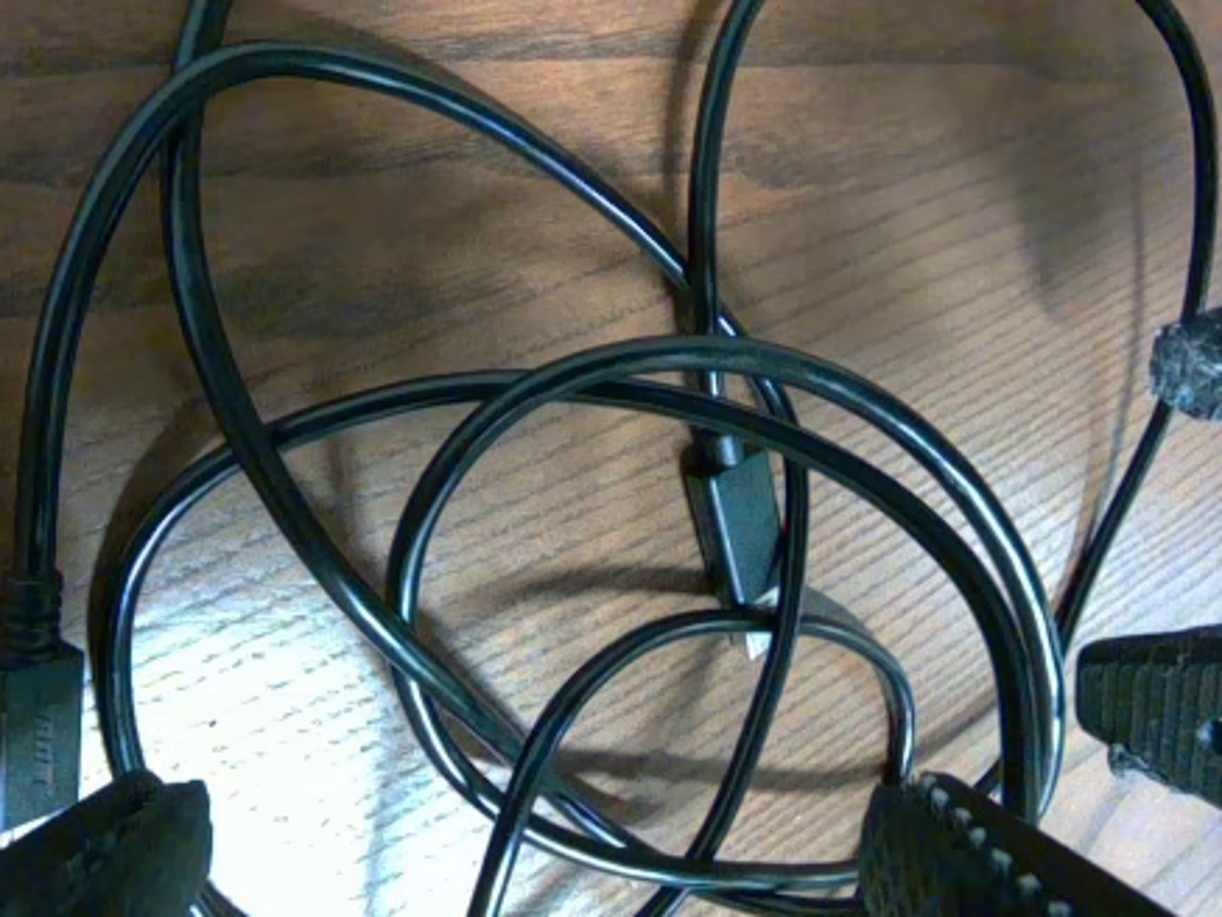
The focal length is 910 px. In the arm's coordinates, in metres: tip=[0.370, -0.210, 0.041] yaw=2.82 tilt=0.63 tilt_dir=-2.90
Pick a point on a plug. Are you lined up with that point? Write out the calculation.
Plug: pixel (29, 672)
Going straight down, the gripper lands at: (360, 686)
Error right in the picture ≈ -0.044 m
Error up in the picture ≈ 0.012 m
Picture right, in the arm's axes = (cos(yaw), sin(yaw)) = (cos(2.82), sin(2.82)) = (-0.949, 0.316)
Picture up, in the arm's axes = (-sin(yaw), cos(yaw)) = (-0.316, -0.949)
Move = error right × picture right + error up × picture up = -0.044 × (-0.949, 0.316) + 0.012 × (-0.316, -0.949) = (0.038, -0.025) m
New position = tip + move = (0.370, -0.210) + (0.038, -0.025) = (0.408, -0.235) m
Distance to move = √(0.038² + (-0.025)²) = 0.045 m
Lined up (within 0.02 m)? 0.045 ≥ 0.02, so no
